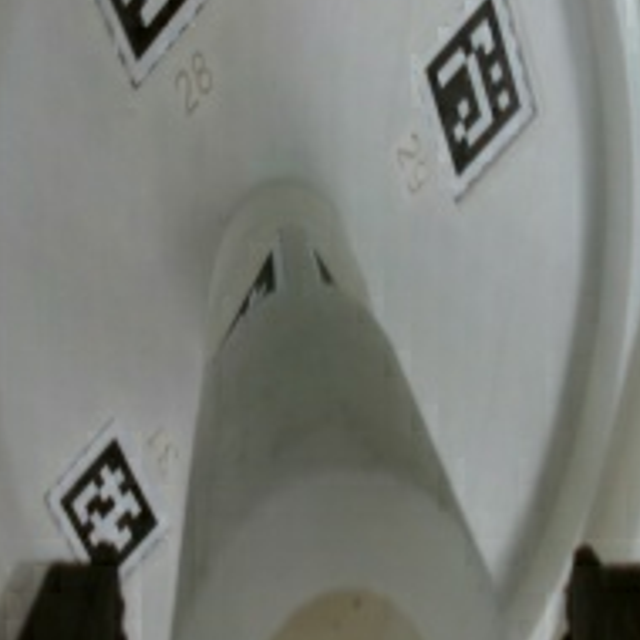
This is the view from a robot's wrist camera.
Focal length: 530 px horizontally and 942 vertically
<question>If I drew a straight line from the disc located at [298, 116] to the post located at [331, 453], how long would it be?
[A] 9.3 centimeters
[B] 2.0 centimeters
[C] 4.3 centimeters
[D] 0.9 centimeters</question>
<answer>A</answer>
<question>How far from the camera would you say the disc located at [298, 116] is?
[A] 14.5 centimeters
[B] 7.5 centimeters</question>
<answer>A</answer>
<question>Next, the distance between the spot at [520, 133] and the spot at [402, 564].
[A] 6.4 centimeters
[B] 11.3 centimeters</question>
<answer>B</answer>
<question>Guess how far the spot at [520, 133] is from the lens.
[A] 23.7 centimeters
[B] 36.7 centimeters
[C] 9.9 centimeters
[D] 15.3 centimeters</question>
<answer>D</answer>
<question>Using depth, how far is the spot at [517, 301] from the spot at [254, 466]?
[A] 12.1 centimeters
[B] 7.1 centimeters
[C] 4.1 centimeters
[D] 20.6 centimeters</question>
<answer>A</answer>
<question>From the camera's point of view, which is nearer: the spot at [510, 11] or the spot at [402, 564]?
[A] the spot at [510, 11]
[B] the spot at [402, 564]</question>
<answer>B</answer>
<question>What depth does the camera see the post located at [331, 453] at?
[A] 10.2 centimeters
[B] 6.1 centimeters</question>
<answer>B</answer>
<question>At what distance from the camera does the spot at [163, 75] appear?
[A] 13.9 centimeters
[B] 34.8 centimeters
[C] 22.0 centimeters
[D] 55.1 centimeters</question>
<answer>A</answer>
